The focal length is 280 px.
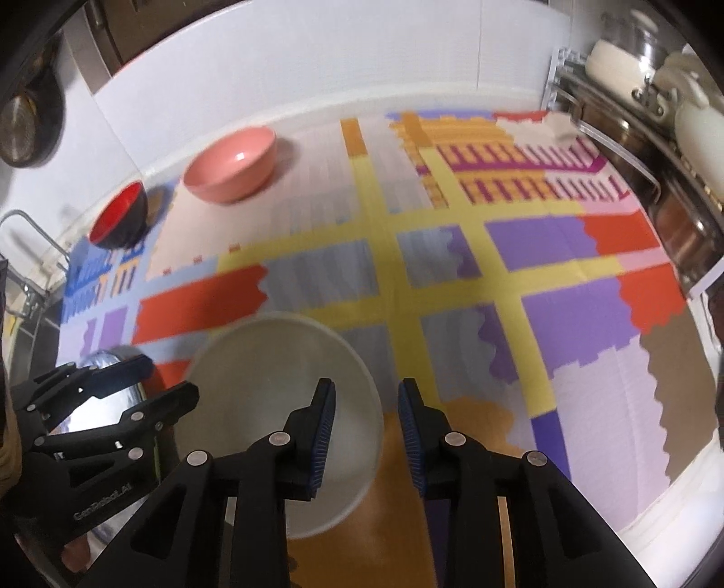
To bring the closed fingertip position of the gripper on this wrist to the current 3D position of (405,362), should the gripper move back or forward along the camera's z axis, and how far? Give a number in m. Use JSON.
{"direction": "forward", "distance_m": 0.057}

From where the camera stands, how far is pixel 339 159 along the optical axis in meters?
0.30

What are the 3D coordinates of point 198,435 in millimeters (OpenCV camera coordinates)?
(-100, 74, 133)

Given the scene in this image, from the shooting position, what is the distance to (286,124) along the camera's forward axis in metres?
0.32

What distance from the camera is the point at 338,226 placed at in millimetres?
248

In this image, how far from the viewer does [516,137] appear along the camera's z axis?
29.9 centimetres

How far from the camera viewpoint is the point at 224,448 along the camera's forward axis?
0.462 feet

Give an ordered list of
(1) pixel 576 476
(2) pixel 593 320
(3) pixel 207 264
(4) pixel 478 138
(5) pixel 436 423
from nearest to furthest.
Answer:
(5) pixel 436 423 → (1) pixel 576 476 → (2) pixel 593 320 → (3) pixel 207 264 → (4) pixel 478 138

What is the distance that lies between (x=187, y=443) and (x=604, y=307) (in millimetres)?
333

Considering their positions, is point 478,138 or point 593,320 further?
point 478,138

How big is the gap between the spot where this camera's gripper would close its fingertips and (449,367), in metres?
0.08

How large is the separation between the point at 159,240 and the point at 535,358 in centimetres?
43.0

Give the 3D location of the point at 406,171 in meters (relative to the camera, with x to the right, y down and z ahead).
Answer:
(0.044, -0.153, 0.276)

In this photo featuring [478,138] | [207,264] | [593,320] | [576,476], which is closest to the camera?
[576,476]

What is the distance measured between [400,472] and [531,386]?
0.11m

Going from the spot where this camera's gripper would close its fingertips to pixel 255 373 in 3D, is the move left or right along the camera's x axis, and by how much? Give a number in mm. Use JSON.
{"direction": "left", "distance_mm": 71}

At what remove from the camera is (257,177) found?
0.26 meters

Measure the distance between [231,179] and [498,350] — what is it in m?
0.29

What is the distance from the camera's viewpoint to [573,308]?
18.6 cm

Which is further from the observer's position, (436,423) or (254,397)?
(254,397)

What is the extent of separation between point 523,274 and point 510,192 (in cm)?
10.8

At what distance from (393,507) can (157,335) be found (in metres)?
0.26

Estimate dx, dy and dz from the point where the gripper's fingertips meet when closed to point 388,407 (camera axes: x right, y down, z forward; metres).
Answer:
(0.014, 0.026, 0.045)

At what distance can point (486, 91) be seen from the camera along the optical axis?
0.990ft

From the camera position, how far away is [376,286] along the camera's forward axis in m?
0.22

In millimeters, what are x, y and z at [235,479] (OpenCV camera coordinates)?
(-37, 48, 63)

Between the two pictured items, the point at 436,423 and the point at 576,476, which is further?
the point at 576,476
